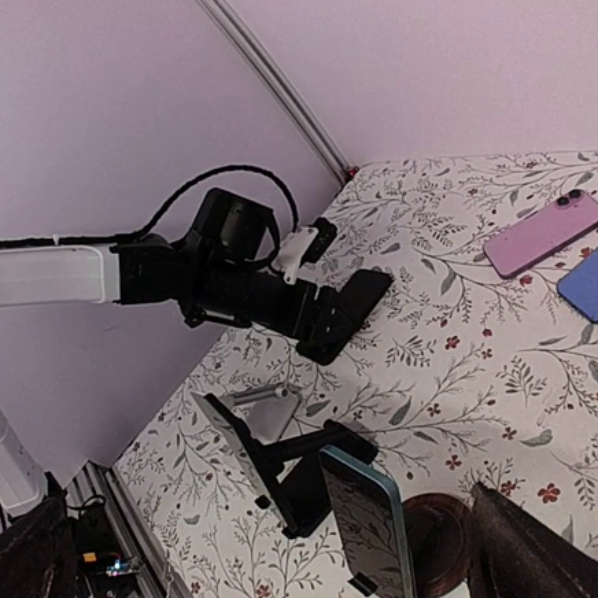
<question>In which lateral direction, left or right, does the blue phone near (364, 495) sit relative to the gripper?</question>
<answer>Right</answer>
<question>In which lateral direction, left or right, does the black phone stand near (299, 490) sit relative to the gripper?</question>
<answer>Right</answer>
<question>Given the gripper's current pointing direction, how far ahead of the fingertips is the blue phone near (364, 495)?</question>
<answer>4.9 inches</answer>
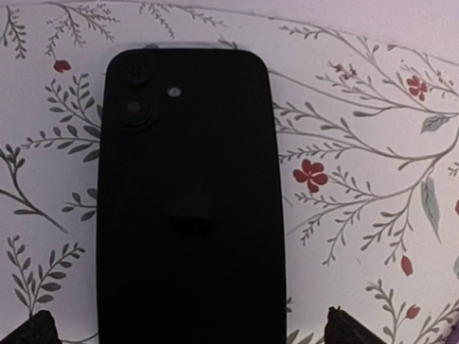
<question>Given the gripper's current pointing direction, how far ahead of the fingertips is the phone near (191, 258)?</question>
<answer>1.1 inches</answer>
